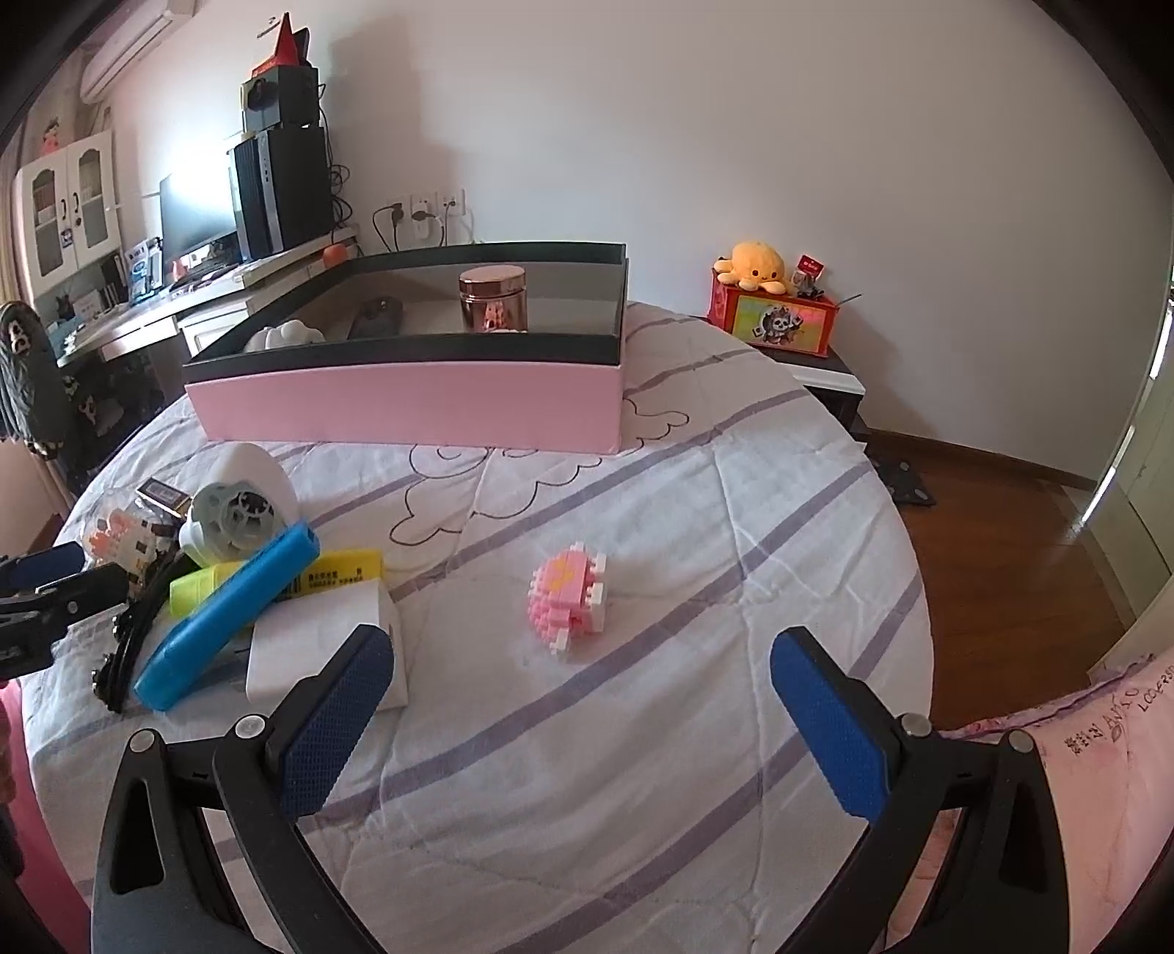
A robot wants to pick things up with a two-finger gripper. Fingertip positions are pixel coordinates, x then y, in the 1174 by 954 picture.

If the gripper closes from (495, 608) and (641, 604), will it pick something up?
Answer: Yes

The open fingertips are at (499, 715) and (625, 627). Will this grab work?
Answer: No

